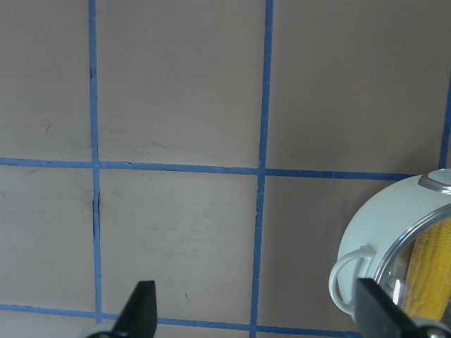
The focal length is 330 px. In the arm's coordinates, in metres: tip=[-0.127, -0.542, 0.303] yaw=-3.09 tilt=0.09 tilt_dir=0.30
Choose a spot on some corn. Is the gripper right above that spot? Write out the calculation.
Corn: at (428, 281)
Spot straight below the gripper: (254, 183)
Gap right in the image ≈ 0.195 m
Gap up in the image ≈ -0.095 m
Image right, in the arm's axes = (cos(yaw), sin(yaw)) = (cos(-3.09), sin(-3.09)) = (-0.999, -0.052)
Image up, in the arm's axes = (-sin(yaw), cos(yaw)) = (0.052, -0.999)
Move = gap right * image right + gap up * image up = 0.195 * (-0.999, -0.052) + (-0.095) * (0.052, -0.999) = (-0.200, 0.085) m
Goal = tip + move = (-0.127, -0.542) + (-0.200, 0.085) = (-0.327, -0.457) m
Length of the move = sqrt((-0.200)^2 + 0.085^2) = 0.217 m
Lined up (within 0.02 m)? 0.217 >= 0.02, so no
